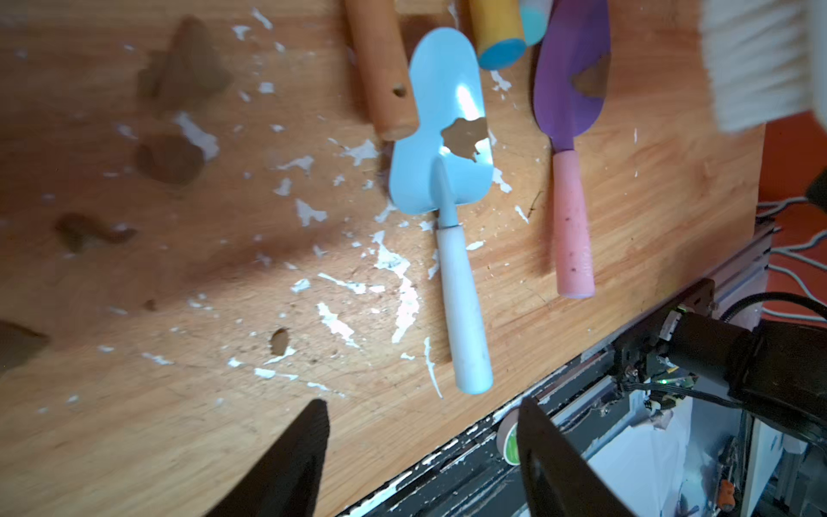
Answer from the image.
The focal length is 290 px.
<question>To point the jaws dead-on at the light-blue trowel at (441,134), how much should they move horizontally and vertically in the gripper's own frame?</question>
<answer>It's 1.4cm to the right and 6.8cm up in the gripper's frame.</answer>
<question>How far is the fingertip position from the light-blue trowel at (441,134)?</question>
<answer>14.1cm from the fingertips.</answer>
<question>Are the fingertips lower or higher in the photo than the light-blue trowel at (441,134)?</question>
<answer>In the photo, the fingertips appear lower than the light-blue trowel at (441,134).</answer>
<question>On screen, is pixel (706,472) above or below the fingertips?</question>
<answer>In the picture, pixel (706,472) is below the fingertips.</answer>
